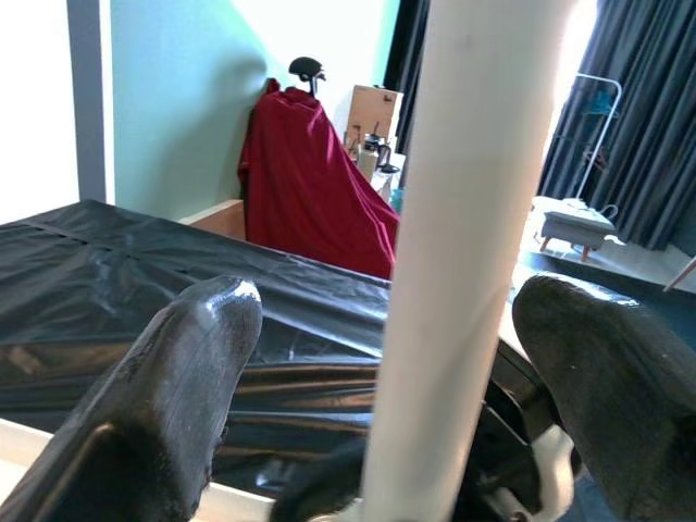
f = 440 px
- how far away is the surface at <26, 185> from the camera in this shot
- Around 745mm.
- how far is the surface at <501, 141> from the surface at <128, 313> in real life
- Around 554mm.
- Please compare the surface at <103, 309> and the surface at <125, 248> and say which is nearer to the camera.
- The surface at <103, 309>.
